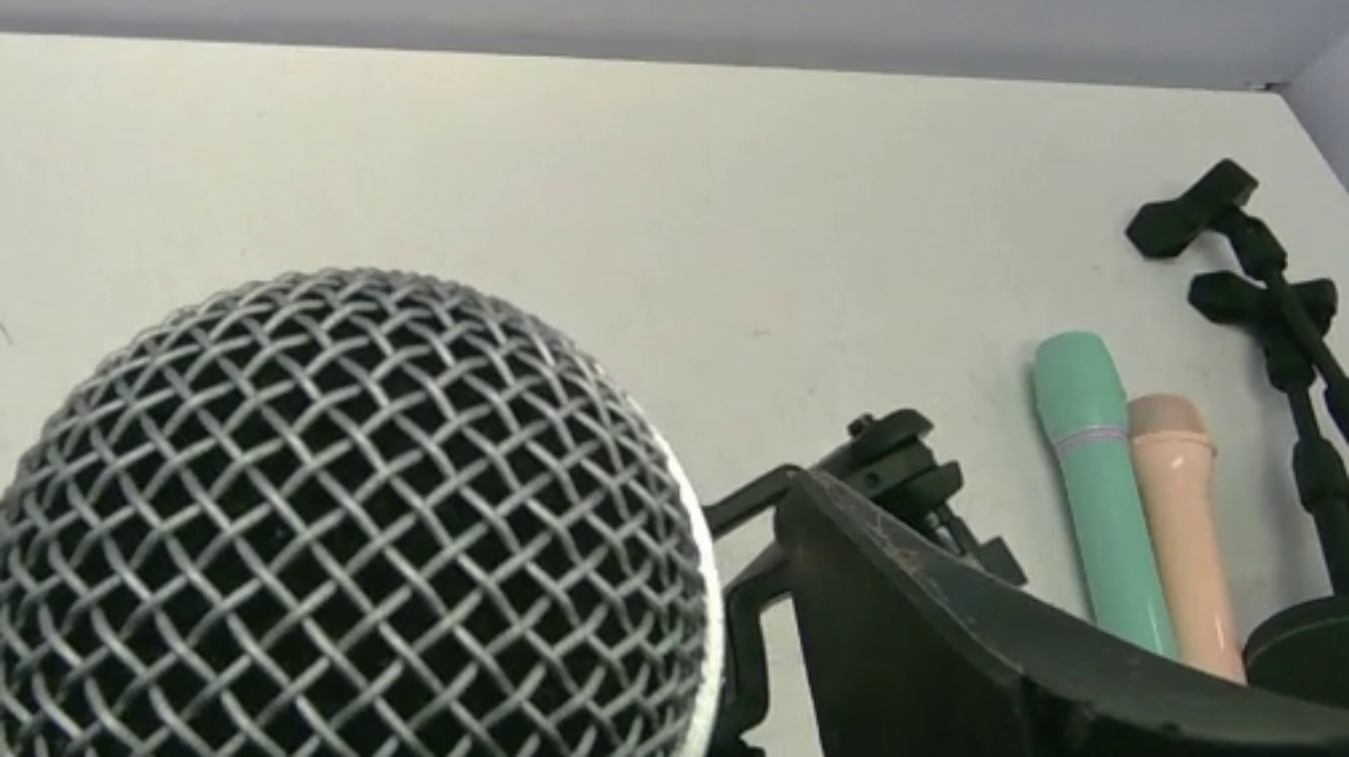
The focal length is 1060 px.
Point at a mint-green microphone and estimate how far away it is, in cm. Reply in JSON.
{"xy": [1080, 394], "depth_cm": 56.7}
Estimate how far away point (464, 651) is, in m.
0.074
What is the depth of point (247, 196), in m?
0.544
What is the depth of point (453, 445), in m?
0.080
